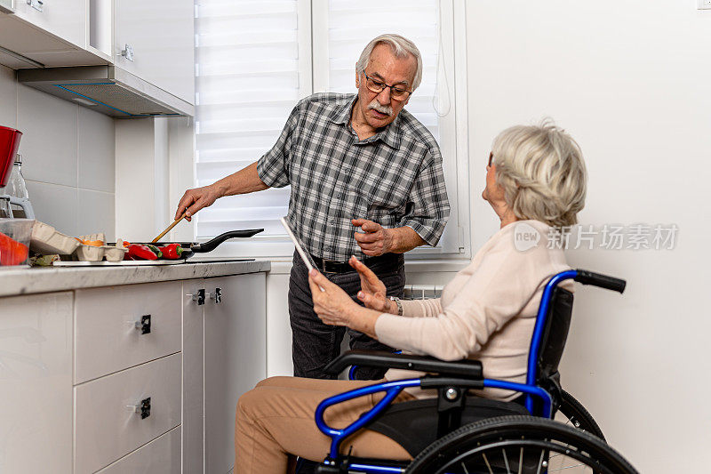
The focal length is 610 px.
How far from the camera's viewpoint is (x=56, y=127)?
2176 mm

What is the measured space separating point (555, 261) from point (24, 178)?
170 cm

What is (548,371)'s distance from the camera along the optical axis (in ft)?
4.07

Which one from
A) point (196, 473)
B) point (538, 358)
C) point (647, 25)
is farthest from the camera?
point (647, 25)

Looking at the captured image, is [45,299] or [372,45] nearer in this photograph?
[45,299]

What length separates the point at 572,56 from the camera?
2406 millimetres

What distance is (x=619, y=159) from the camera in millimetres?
2377

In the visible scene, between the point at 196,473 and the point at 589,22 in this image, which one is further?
the point at 589,22

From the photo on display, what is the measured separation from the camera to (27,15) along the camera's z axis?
1565 mm

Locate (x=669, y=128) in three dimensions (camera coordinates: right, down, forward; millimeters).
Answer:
(1214, -419, 2355)

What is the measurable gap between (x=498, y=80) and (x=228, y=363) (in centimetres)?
152

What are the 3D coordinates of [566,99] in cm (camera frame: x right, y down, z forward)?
(83, -54, 241)

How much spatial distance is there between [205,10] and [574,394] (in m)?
2.21

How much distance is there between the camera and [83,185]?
2354 mm

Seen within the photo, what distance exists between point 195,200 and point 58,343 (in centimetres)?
92

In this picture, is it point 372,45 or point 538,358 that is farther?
point 372,45

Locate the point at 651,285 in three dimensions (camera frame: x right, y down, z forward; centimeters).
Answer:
(115, 19, 237)

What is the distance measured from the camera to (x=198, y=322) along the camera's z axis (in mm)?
1962

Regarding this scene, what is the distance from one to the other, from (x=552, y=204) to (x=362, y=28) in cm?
154

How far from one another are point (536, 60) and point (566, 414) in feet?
4.75

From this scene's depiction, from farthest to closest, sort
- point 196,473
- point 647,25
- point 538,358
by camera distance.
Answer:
point 647,25 > point 196,473 > point 538,358

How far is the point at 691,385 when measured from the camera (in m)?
2.33

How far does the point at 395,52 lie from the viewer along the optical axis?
190cm
